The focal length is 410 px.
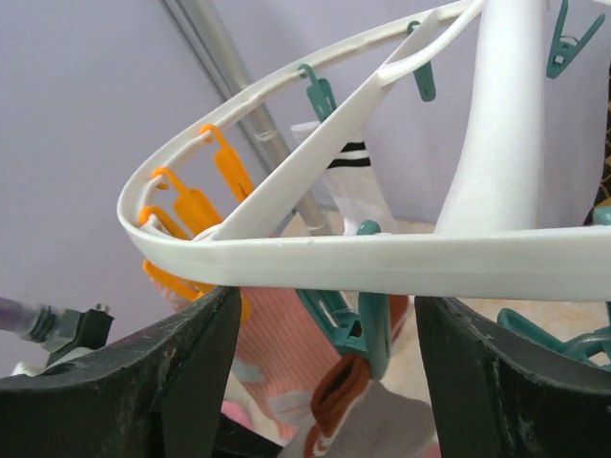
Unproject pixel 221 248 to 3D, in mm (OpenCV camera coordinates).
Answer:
(-28, 6, 139)

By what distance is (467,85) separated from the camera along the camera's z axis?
1.718ft

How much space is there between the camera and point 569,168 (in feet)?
1.701

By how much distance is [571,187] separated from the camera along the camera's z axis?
1.752 ft

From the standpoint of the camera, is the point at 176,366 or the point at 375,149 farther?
the point at 375,149

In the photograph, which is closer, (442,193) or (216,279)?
(216,279)

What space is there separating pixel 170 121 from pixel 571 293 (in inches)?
28.55

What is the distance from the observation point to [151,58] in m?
0.684

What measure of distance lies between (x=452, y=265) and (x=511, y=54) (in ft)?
0.321

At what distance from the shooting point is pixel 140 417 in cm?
7.4

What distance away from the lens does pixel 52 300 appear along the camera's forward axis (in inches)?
24.83

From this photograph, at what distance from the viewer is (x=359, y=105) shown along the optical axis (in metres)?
0.218

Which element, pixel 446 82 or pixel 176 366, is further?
pixel 446 82

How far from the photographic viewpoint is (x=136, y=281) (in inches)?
28.35

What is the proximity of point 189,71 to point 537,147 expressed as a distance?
0.714m

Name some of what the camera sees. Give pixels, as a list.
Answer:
- teal clip (363,329)
- white black-striped sock (354,182)

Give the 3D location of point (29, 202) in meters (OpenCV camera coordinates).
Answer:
(-0.377, -0.036, 0.592)

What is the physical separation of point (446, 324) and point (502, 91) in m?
0.084
